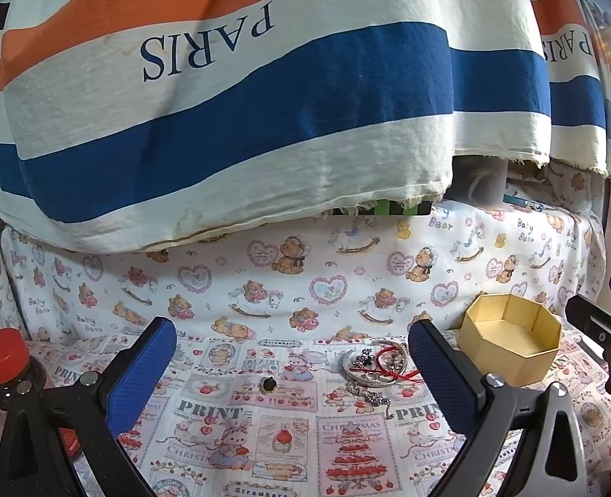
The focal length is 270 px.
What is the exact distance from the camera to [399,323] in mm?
284

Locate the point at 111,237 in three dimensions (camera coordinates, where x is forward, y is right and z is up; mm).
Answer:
(192, -167, 9)

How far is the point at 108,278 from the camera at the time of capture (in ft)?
0.810

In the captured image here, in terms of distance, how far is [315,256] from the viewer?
0.252m

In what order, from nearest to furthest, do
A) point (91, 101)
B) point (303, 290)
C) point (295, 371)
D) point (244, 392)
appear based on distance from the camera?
point (91, 101)
point (244, 392)
point (295, 371)
point (303, 290)

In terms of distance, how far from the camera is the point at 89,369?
0.197 metres

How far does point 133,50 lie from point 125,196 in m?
0.117

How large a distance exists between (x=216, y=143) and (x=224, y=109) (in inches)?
1.03

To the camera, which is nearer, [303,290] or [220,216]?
[220,216]

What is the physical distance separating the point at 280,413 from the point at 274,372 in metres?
0.049

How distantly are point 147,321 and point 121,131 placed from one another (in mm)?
215

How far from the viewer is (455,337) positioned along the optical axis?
0.883 ft

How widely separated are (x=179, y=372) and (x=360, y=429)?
16.8 centimetres

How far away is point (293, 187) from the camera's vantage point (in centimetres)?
16.3

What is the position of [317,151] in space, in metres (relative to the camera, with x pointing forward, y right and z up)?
(0.152, 0.007, 0.056)

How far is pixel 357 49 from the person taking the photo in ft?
0.419

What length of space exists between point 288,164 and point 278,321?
172mm

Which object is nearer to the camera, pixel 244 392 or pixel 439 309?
pixel 244 392

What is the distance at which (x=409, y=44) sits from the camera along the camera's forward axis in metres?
0.123

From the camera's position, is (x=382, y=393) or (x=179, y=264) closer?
(x=382, y=393)

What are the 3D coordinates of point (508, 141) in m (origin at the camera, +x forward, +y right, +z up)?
(0.188, 0.191, 0.097)

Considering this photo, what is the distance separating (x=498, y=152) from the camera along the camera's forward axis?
0.199 meters

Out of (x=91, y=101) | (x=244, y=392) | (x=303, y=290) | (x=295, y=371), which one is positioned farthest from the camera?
(x=303, y=290)
